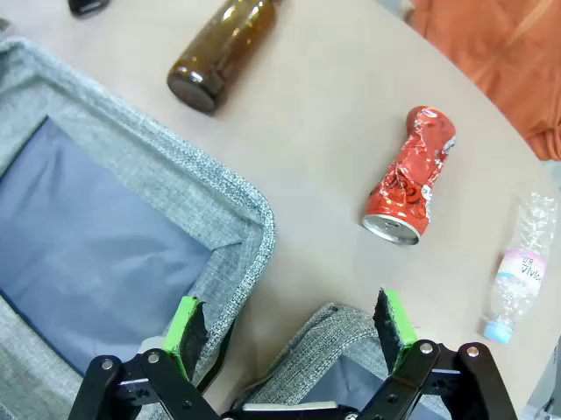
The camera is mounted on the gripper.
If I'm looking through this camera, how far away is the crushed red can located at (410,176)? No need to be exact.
25 cm.

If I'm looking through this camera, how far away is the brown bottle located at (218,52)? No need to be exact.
23 cm.

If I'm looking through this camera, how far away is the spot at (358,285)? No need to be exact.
27 cm.

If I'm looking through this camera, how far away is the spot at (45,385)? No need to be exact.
18 cm.

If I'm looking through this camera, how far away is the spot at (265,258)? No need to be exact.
16 cm.

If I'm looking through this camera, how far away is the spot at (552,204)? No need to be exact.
32 cm.

